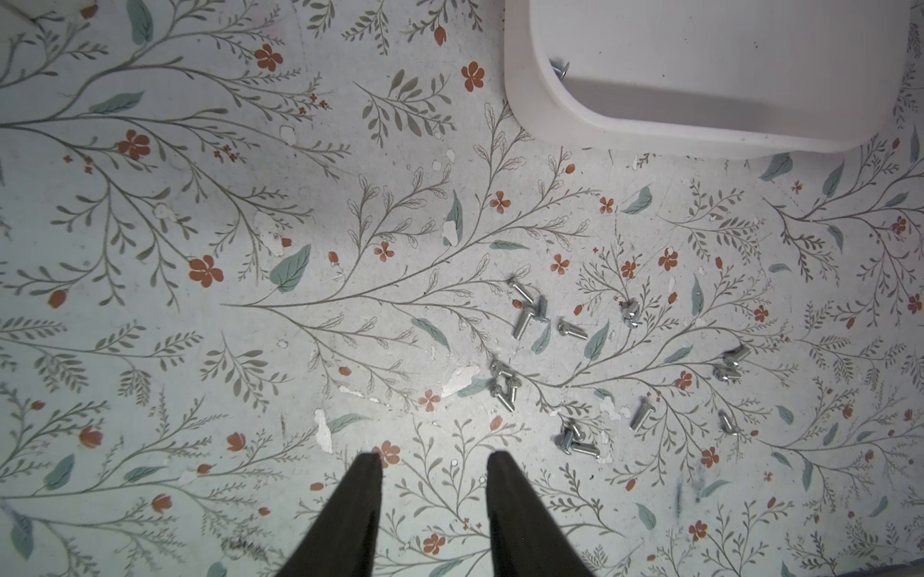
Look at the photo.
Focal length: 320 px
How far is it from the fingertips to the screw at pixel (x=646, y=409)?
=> 9.2 in
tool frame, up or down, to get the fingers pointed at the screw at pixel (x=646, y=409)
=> down
